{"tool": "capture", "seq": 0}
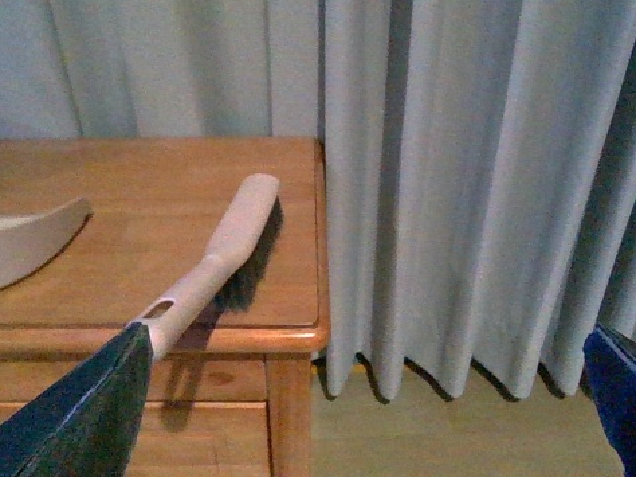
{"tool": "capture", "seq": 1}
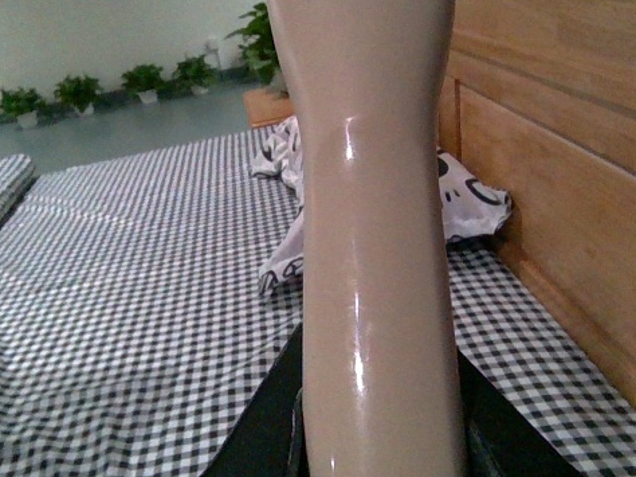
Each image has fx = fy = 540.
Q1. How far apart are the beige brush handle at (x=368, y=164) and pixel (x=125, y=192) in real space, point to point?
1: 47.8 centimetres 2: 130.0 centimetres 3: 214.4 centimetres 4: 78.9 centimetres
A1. 2: 130.0 centimetres

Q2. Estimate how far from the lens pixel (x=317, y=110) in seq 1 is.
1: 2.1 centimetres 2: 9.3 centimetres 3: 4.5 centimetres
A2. 2: 9.3 centimetres

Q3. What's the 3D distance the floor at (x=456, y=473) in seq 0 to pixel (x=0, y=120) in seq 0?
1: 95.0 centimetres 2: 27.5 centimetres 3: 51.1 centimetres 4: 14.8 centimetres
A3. 1: 95.0 centimetres

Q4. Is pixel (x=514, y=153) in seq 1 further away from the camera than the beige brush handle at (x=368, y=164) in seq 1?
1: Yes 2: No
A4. 1: Yes

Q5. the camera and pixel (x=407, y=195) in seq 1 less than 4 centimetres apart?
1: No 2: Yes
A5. 1: No

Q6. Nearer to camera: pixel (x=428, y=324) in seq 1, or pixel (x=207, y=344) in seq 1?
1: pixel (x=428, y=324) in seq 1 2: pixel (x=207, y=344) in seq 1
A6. 1: pixel (x=428, y=324) in seq 1

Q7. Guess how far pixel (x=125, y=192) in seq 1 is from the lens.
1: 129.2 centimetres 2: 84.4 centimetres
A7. 1: 129.2 centimetres

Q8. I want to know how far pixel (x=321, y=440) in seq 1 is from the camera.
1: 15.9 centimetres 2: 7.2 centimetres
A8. 2: 7.2 centimetres

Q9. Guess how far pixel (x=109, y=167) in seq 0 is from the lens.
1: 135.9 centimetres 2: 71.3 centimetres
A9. 2: 71.3 centimetres

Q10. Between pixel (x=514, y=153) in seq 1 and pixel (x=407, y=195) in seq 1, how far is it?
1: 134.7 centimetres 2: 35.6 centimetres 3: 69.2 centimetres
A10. 3: 69.2 centimetres

